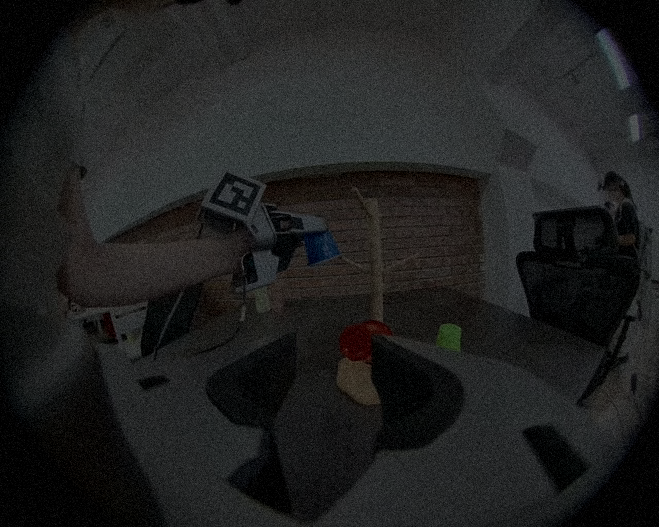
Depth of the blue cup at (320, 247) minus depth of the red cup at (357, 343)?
0.089 meters

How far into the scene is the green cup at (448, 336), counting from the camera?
0.258 meters

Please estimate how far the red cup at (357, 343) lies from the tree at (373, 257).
0.139 meters

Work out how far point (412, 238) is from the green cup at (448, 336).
0.645 meters

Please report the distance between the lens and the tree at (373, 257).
0.257 meters

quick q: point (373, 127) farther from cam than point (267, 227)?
yes

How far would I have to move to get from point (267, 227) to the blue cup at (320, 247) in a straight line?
0.109 meters

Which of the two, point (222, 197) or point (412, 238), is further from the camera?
point (412, 238)

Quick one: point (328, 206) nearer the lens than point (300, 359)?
no

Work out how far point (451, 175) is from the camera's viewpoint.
0.768 meters

